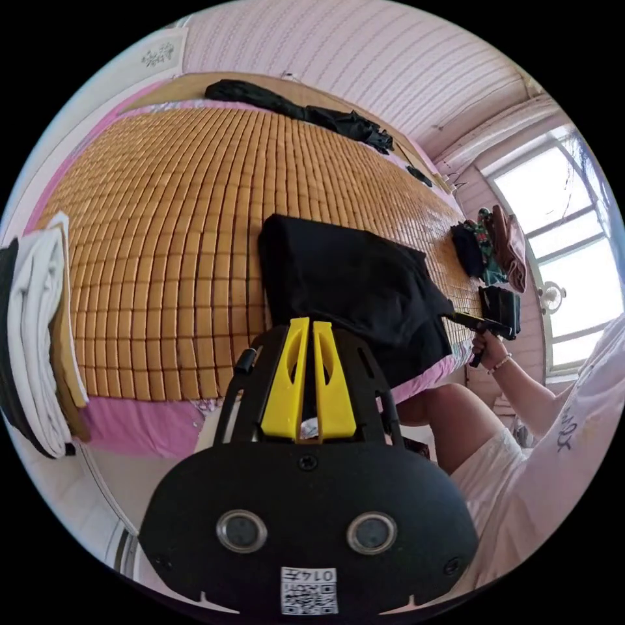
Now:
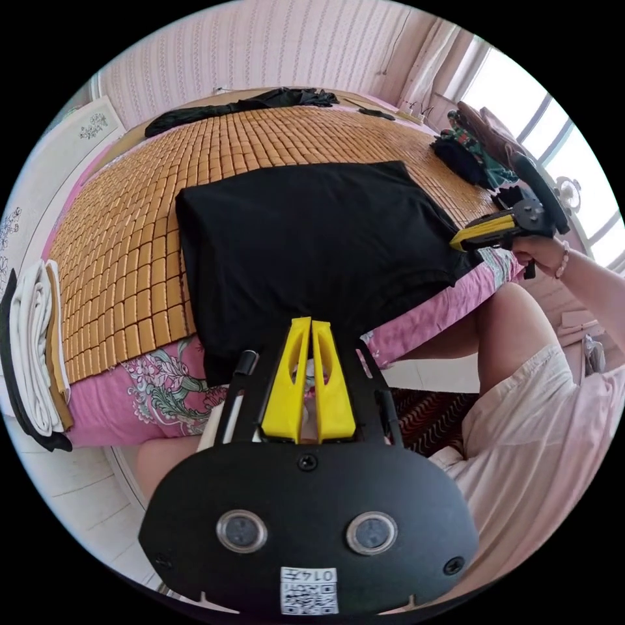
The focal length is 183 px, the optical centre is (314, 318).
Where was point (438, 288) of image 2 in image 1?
[418, 376]
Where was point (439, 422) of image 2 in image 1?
hidden
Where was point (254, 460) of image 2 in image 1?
on the gripper
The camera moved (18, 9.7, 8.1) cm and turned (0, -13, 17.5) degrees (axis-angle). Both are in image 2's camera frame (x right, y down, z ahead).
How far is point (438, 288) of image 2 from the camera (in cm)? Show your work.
Same point in image 1: (418, 376)
Lens distortion: too large to triangulate
Estimated depth ≈ 25.6 cm
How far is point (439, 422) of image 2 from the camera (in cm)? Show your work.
Same point in image 1: hidden, so can't triangulate
Estimated depth ≈ 32.2 cm
